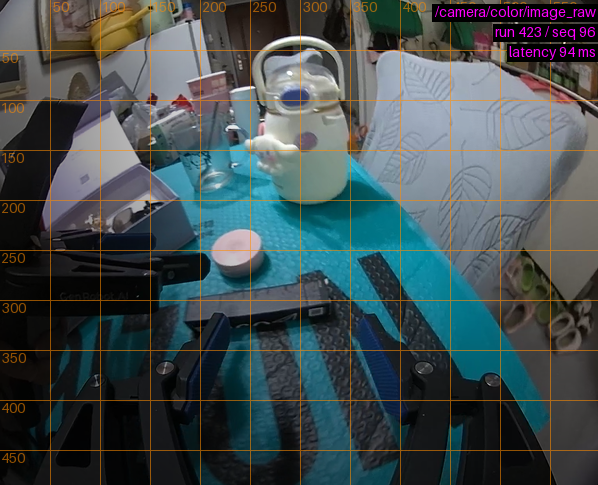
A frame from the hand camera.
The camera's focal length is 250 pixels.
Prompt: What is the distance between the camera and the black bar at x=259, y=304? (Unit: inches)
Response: 7.4 inches, roughly.

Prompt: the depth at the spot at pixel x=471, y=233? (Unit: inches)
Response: Close to 11.0 inches.

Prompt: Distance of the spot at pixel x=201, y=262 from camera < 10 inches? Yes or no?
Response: Yes.

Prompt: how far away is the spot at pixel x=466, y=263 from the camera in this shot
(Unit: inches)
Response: The depth is 11.3 inches.

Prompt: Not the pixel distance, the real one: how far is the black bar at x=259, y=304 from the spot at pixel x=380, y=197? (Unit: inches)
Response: My estimate is 8.2 inches.

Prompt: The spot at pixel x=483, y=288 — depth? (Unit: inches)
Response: Maybe 10.4 inches.

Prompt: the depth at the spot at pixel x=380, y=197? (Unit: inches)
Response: 12.0 inches, roughly.

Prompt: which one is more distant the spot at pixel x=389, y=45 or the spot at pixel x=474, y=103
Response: I think the spot at pixel x=389, y=45.

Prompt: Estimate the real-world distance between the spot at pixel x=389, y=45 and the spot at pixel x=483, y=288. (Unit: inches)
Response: About 76.3 inches.

